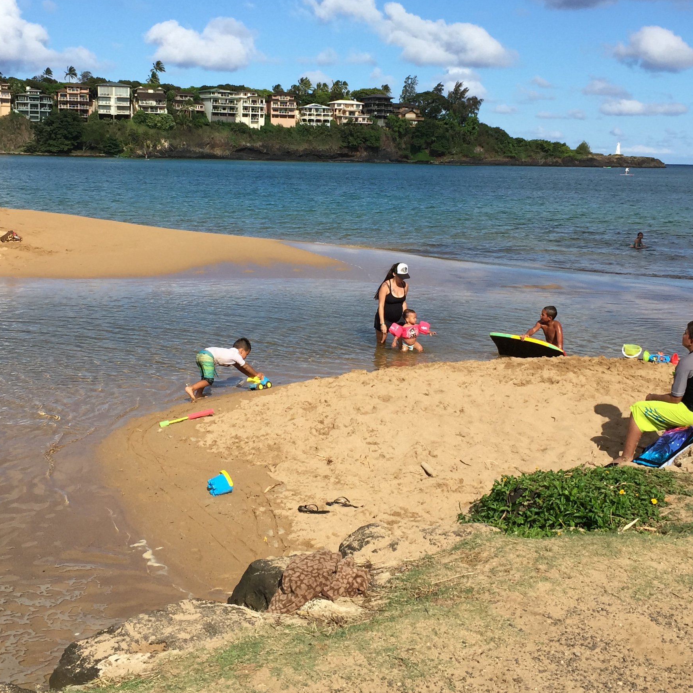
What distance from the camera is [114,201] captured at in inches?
1881

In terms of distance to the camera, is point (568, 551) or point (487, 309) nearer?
point (568, 551)

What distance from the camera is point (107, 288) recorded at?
18.5m

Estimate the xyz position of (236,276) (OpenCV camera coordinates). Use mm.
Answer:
(-2995, -1917, 21188)

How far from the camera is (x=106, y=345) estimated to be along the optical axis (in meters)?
13.0

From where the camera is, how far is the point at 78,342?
43.1ft

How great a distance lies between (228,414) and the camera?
9.54 metres

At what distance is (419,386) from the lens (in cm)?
967

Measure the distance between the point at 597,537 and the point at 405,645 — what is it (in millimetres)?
2000

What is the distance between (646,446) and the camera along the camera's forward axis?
7706 mm

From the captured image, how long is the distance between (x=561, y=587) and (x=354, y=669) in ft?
5.00

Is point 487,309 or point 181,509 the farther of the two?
point 487,309

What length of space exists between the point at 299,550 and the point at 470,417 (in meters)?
2.89

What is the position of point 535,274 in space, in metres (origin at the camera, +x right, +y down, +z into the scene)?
(5.98, -2.29, 24.67)

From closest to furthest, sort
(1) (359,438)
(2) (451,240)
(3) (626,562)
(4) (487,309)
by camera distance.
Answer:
1. (3) (626,562)
2. (1) (359,438)
3. (4) (487,309)
4. (2) (451,240)

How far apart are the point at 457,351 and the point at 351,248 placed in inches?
617

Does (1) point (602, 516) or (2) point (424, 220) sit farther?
(2) point (424, 220)

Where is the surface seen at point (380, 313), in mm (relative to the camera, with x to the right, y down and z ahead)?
(622, -625, 14447)

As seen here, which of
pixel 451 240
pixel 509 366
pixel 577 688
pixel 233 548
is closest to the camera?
pixel 577 688

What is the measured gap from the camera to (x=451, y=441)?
8418mm

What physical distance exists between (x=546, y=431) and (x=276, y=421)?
3.04 m

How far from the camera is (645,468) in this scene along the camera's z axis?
7.03 metres

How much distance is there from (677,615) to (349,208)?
155ft
